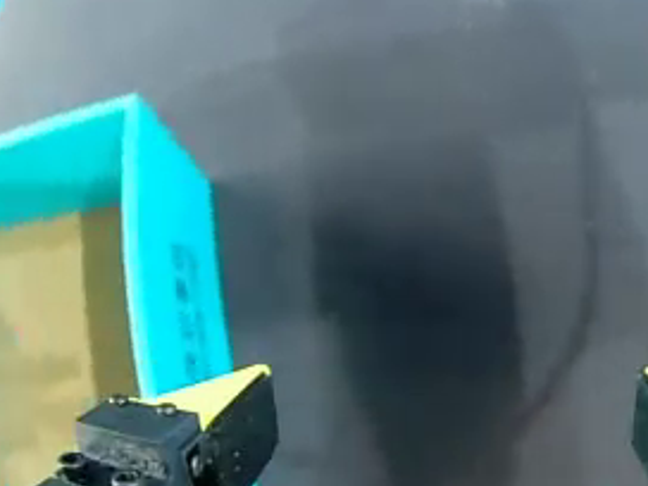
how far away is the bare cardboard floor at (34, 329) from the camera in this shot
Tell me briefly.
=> Around 16.3in.
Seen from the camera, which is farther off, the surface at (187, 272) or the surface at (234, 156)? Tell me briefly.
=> The surface at (234, 156) is deeper.
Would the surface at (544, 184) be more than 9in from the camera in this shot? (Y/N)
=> Y
